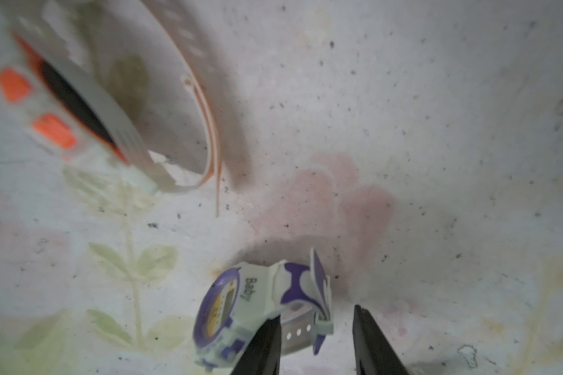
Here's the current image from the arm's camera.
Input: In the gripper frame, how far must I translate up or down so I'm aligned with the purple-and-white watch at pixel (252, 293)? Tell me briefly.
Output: Roughly 0.022 metres up.
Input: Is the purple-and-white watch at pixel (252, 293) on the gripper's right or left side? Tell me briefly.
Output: The purple-and-white watch at pixel (252, 293)? left.
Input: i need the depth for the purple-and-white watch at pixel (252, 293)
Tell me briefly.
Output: It's about 0.081 metres away.
